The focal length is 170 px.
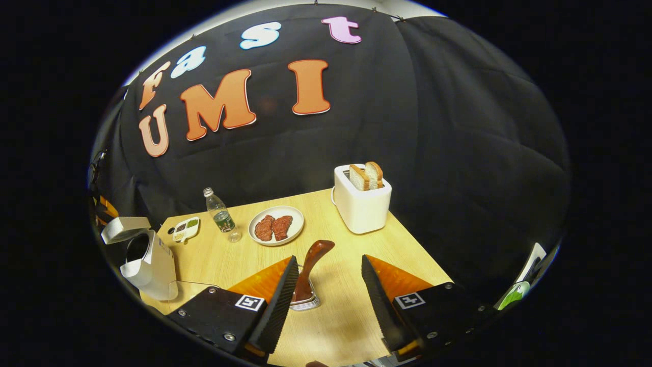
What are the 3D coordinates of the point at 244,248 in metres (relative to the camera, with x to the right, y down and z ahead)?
(-0.267, 0.228, 0.450)

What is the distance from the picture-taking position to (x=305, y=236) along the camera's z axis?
1.624ft

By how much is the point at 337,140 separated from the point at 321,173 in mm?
191

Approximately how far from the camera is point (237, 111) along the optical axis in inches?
21.57

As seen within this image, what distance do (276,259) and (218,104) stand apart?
717 mm

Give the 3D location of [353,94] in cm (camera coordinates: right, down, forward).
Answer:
(11.9, -47.5, 62.7)

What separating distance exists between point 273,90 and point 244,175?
456 mm

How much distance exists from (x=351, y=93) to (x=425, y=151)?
0.480 m

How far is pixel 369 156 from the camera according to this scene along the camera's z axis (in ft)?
2.612

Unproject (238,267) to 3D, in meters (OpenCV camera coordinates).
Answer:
(-0.260, 0.270, 0.377)

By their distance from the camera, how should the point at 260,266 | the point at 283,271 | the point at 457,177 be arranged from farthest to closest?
the point at 457,177 > the point at 260,266 > the point at 283,271

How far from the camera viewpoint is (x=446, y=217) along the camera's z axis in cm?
62.6

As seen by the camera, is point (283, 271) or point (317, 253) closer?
point (283, 271)

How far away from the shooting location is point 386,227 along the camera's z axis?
19.24 inches

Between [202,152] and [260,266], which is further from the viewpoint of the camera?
[202,152]

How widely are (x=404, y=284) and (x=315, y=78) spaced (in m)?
0.775

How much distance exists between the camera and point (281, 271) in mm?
111

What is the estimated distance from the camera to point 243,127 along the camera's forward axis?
23.43 inches

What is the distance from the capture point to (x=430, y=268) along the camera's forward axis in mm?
307

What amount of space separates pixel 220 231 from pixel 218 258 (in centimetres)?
15.9

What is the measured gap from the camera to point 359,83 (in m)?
0.603

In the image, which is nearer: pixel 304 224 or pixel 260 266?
pixel 260 266

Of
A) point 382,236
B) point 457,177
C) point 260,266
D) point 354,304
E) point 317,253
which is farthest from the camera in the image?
point 457,177
